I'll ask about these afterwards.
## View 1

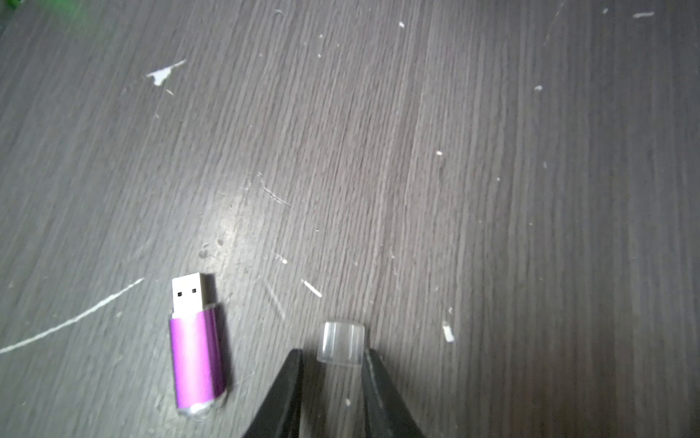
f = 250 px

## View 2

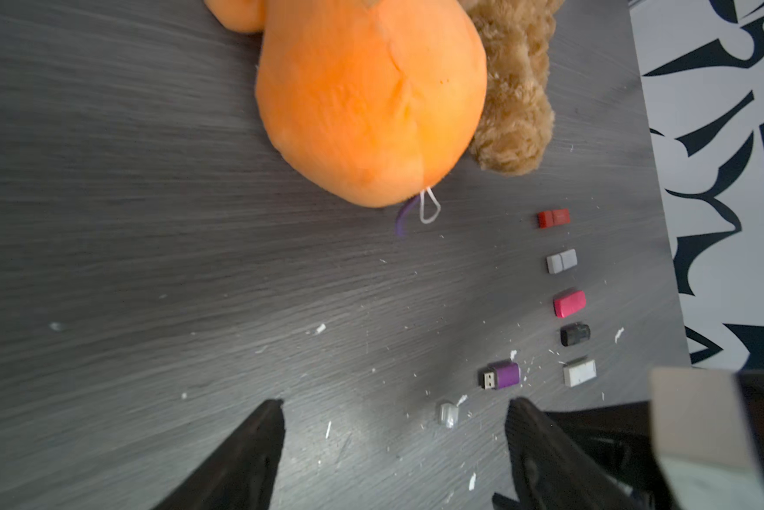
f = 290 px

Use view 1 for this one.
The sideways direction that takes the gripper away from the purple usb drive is right.
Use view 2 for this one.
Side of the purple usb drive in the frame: right.
